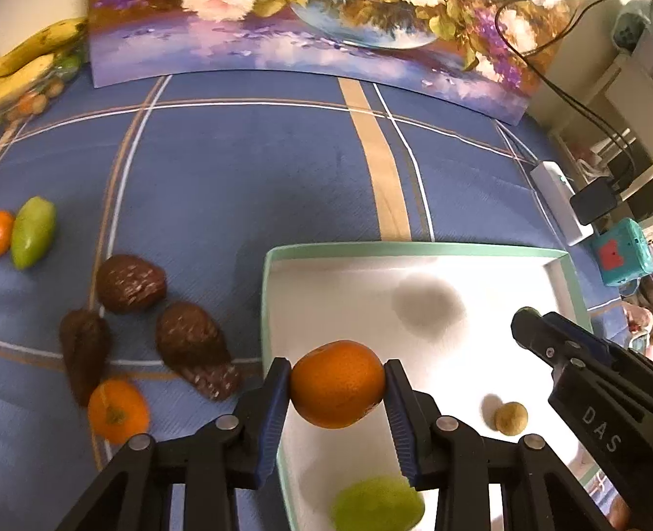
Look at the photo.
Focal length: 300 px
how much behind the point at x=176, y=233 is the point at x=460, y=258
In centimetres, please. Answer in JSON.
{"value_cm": 3.1}

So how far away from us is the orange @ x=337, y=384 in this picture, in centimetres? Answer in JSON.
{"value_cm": 9.8}

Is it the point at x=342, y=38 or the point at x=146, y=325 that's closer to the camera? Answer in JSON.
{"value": "point at x=146, y=325"}

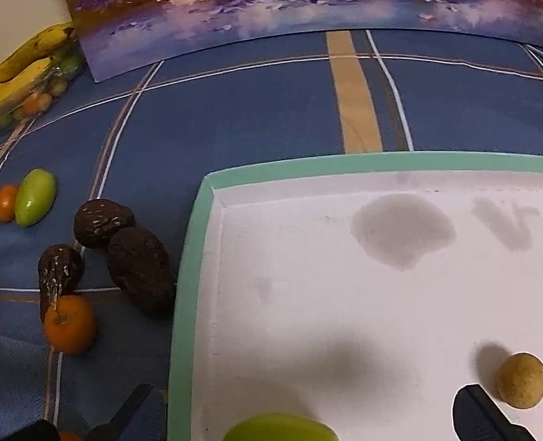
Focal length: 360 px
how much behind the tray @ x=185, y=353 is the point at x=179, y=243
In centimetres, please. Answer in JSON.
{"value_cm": 6.4}

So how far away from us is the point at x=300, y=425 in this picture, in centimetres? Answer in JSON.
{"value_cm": 11.8}

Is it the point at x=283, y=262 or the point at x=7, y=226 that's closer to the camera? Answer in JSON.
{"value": "point at x=283, y=262"}

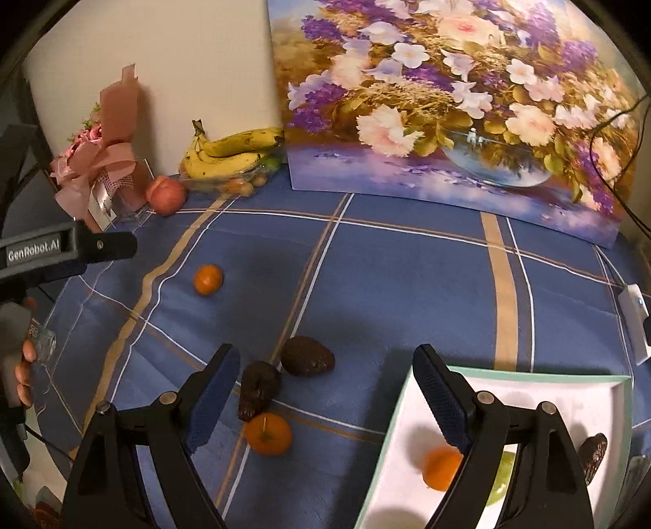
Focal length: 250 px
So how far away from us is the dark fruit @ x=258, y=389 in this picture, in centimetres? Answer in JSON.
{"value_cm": 17.8}

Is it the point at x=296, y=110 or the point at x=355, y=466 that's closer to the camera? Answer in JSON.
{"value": "point at x=355, y=466"}

